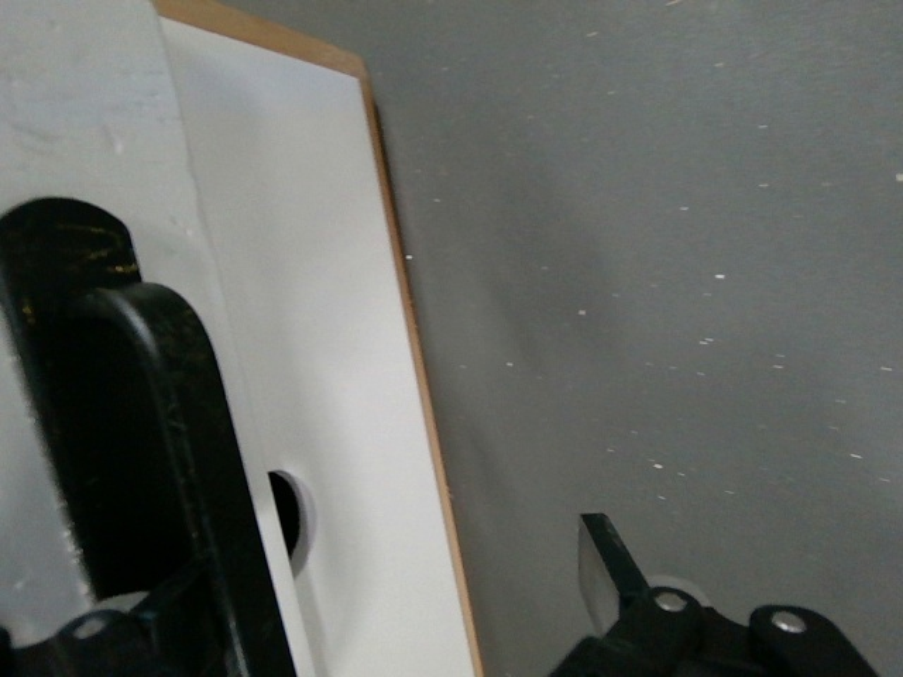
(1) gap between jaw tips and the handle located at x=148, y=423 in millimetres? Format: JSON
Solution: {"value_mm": 84}
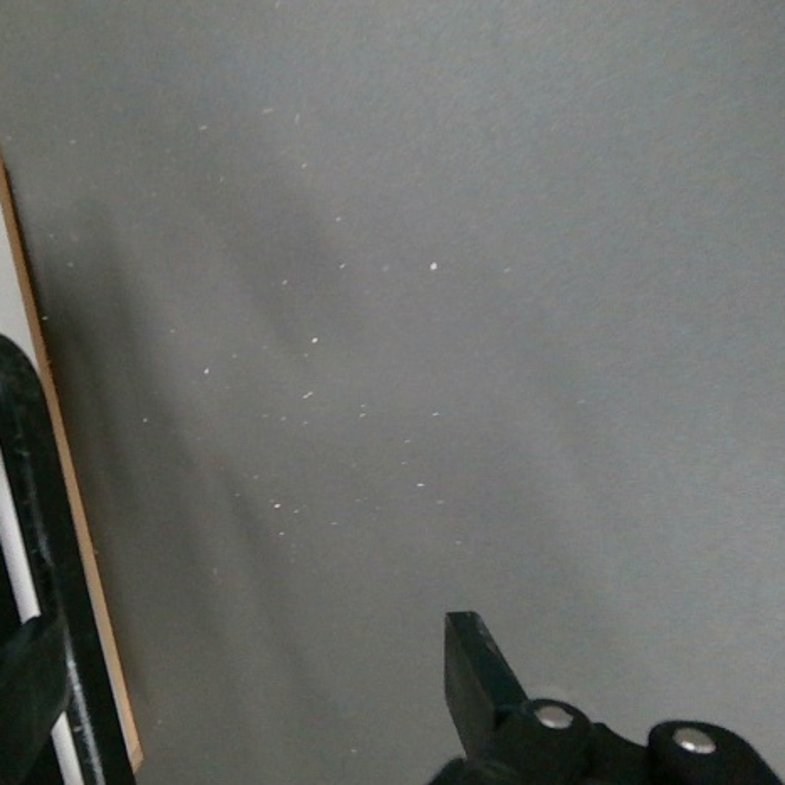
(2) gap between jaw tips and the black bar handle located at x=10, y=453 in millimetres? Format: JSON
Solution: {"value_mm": 79}
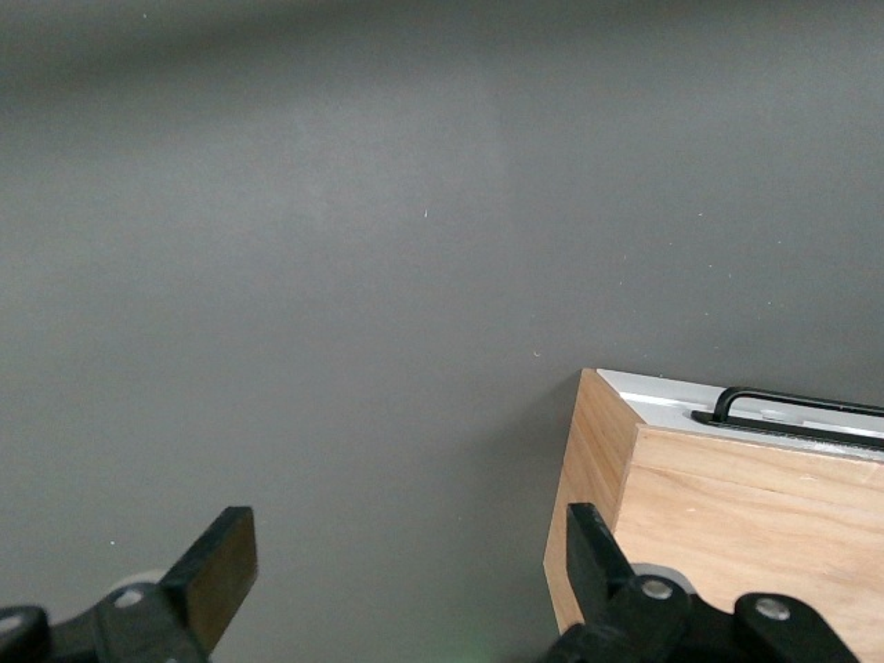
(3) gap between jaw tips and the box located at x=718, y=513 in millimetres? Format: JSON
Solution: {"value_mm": 356}
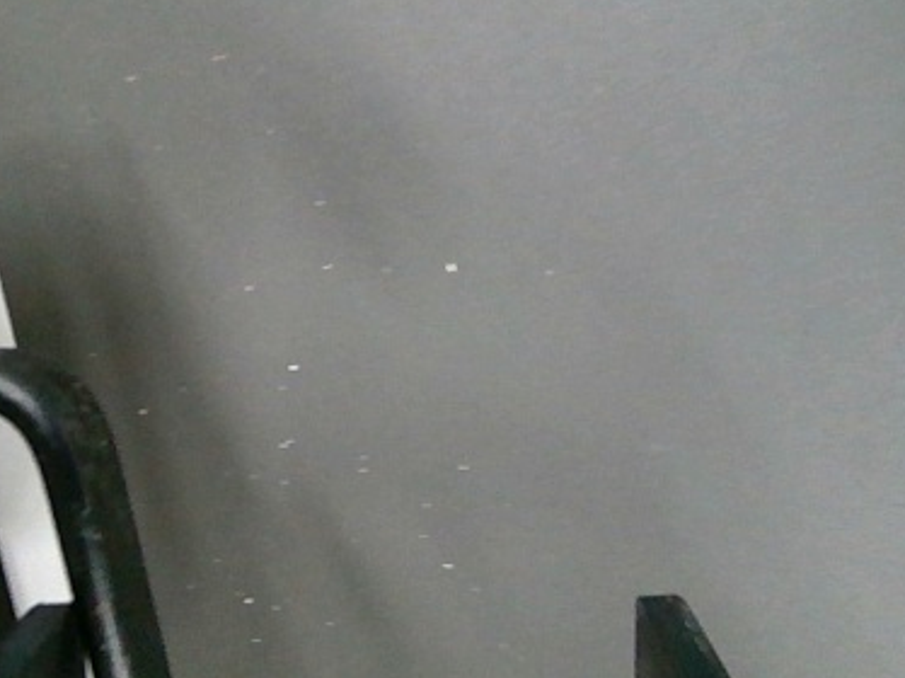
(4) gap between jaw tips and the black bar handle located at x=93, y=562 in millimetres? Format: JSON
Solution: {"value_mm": 52}
